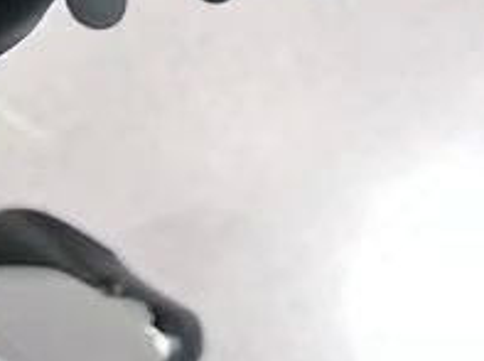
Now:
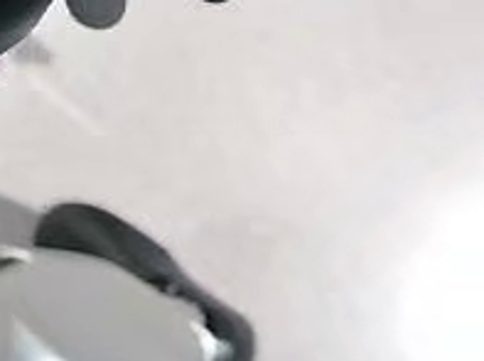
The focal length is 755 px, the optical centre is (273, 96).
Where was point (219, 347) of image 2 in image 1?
[170, 345]
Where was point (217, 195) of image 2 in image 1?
[162, 195]
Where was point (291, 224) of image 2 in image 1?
[234, 220]
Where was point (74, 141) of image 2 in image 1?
[17, 147]
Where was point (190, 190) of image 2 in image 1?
[135, 191]
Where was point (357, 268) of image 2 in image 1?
[300, 260]
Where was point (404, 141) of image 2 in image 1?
[341, 135]
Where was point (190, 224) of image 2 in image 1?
[136, 225]
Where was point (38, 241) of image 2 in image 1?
out of view
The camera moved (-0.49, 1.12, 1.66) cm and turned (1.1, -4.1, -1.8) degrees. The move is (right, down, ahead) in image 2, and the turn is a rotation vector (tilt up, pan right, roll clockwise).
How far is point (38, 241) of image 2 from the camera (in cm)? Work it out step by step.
Same point in image 1: out of view, so can't triangulate
Estimated depth ≈ 57.5 cm
